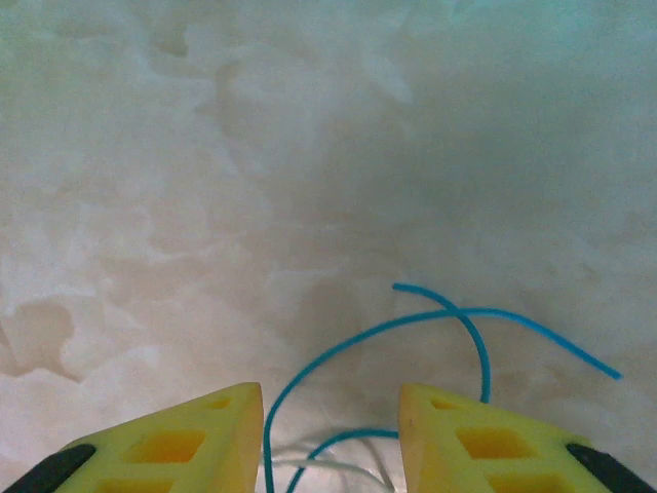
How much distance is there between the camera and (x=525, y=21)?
0.330 feet

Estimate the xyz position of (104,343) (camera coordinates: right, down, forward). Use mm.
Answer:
(-73, 30, 130)

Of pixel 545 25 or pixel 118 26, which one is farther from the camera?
pixel 118 26

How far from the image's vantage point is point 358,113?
0.11 metres

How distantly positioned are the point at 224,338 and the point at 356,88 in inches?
3.19

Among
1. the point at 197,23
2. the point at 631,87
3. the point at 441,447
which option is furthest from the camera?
the point at 197,23

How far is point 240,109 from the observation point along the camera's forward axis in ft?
0.39

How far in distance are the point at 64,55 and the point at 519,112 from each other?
143mm

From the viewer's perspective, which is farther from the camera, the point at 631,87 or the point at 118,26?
the point at 118,26

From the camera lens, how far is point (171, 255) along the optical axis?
0.12 m

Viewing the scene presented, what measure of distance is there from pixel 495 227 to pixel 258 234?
0.212 feet

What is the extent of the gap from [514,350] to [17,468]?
0.548 feet

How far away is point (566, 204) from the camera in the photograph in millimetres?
99

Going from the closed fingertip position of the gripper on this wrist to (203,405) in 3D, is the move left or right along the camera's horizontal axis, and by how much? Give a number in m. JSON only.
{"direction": "left", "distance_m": 0.025}

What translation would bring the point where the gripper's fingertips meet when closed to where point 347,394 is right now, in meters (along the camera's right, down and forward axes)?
(0.005, 0.005, 0.019)

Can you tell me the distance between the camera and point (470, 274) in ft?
0.34

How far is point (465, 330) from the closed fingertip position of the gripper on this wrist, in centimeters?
4.0

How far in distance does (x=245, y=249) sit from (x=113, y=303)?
1.95 inches

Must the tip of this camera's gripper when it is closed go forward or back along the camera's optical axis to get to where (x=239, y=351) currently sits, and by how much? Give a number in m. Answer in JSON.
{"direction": "forward", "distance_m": 0.026}

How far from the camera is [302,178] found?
114mm

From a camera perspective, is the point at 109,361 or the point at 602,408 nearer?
the point at 602,408

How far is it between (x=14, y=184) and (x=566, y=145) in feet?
0.56

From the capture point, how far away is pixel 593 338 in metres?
0.10

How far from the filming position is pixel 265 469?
0.384ft

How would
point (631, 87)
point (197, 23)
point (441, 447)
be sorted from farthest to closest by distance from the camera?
1. point (197, 23)
2. point (631, 87)
3. point (441, 447)

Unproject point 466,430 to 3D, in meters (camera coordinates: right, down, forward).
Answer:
(0.024, 0.032, 0.070)

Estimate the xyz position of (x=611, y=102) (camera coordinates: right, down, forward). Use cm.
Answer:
(6.8, -3.6, 9.6)
